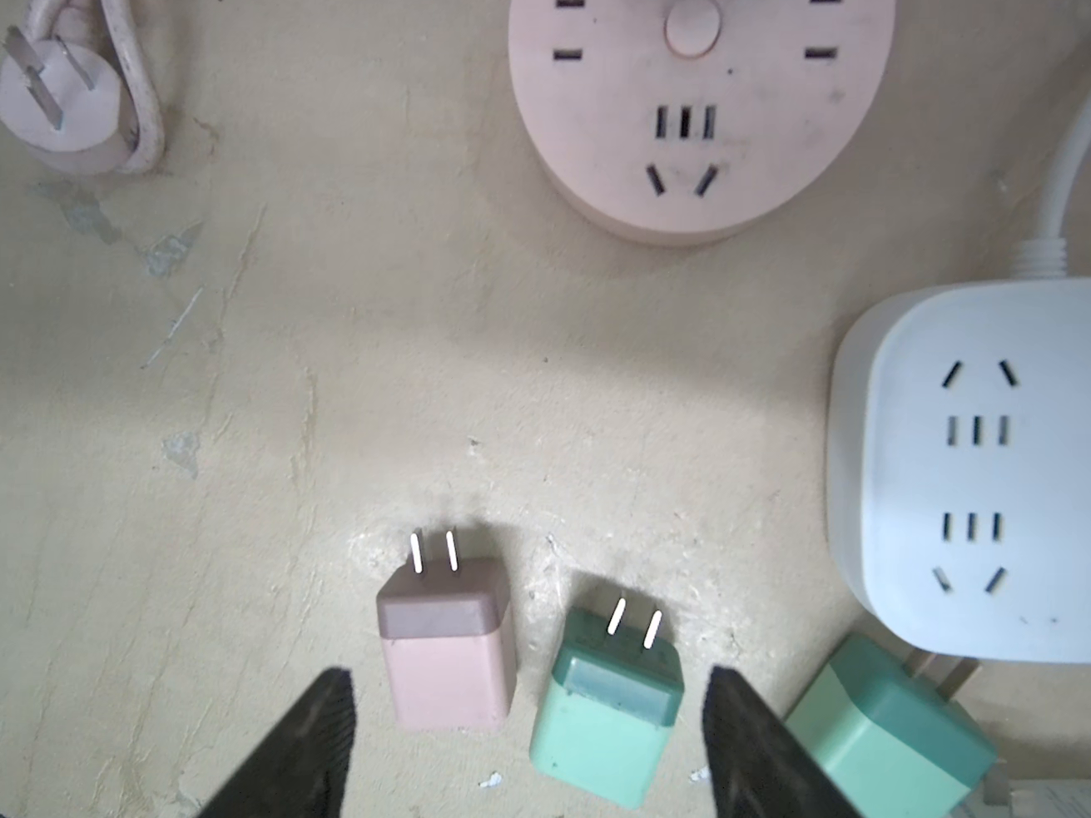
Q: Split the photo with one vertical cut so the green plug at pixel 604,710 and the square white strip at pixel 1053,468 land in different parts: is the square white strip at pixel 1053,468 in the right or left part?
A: right
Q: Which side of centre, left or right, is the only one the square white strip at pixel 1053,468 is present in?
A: right
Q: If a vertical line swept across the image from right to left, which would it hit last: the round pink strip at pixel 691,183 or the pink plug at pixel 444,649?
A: the pink plug
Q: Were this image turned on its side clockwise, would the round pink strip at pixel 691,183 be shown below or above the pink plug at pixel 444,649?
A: below
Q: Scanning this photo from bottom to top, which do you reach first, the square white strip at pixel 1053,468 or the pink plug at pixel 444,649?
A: the pink plug
